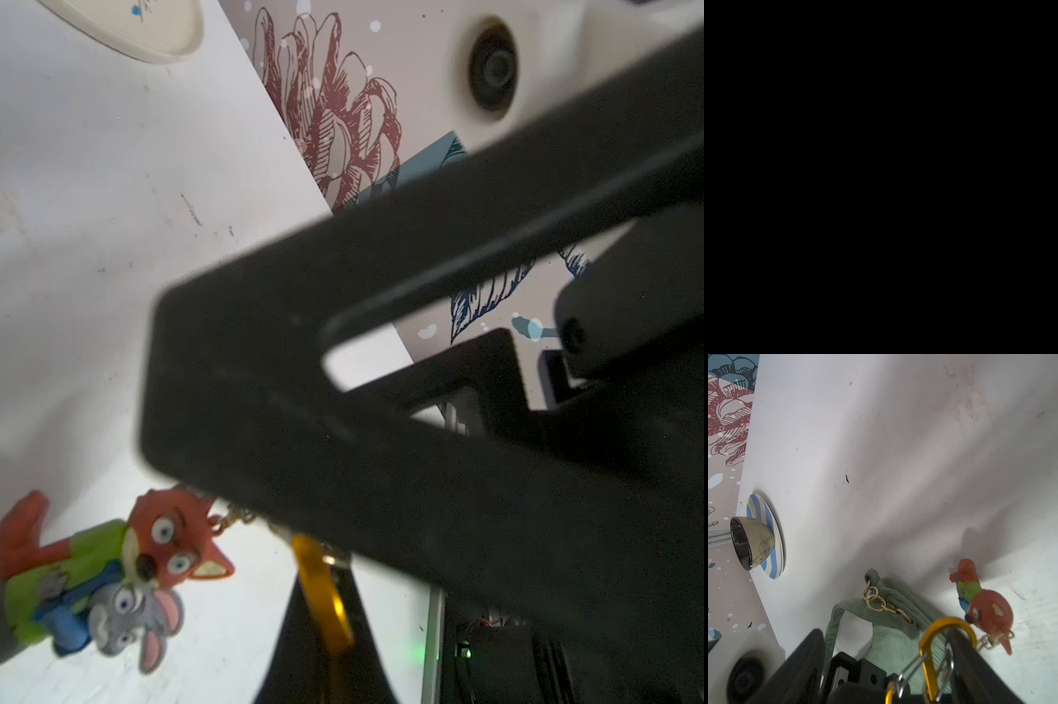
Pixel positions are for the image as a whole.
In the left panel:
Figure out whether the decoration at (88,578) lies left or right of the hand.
left
